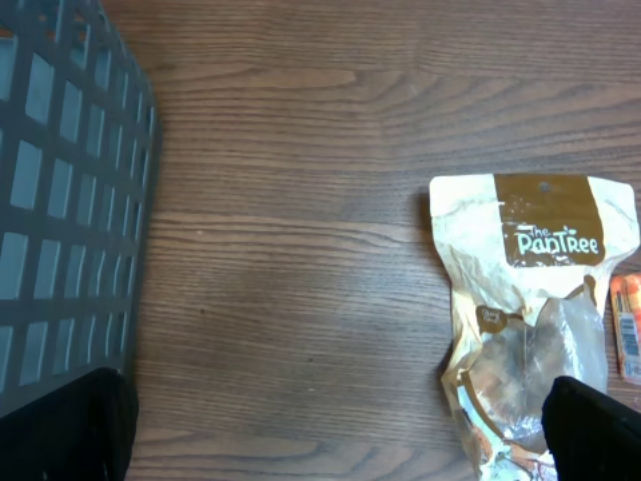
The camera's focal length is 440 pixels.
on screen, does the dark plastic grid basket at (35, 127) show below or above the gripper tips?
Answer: The dark plastic grid basket at (35, 127) appears above the gripper tips in the image.
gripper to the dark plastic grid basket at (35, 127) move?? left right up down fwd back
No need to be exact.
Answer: That's 12 cm to the left, 4 cm up and 11 cm forward.
